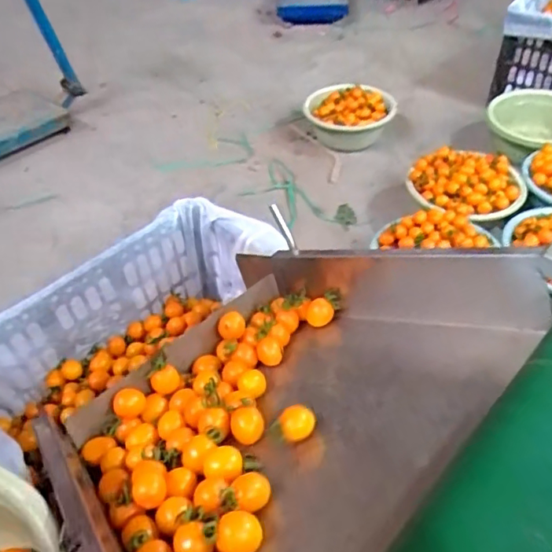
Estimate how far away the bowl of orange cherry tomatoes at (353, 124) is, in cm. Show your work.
Opposite edges: (302, 110), (397, 110)
Real size ≈ 27.6 cm
Size in the image = 397 - 302 = 95 px
Focal length ≈ 530 px
Depth = focal length × real size / size in the image = 530 × 27.6 / 95 = 154.0 cm
